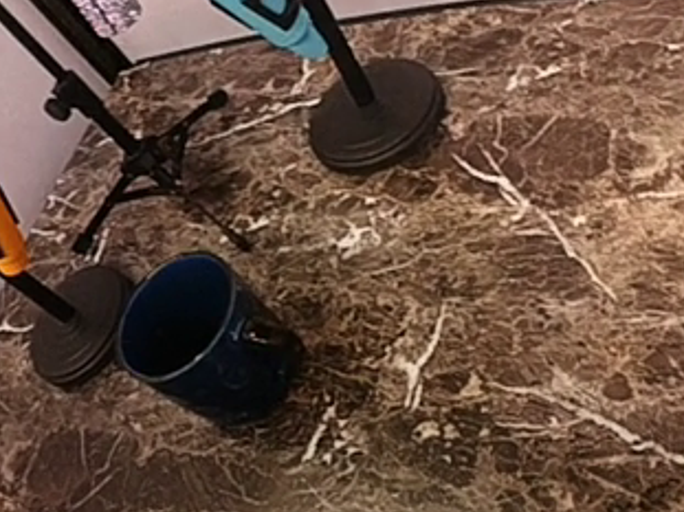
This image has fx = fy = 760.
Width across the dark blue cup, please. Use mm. 77
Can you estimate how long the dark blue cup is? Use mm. 116
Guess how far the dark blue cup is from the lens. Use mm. 443
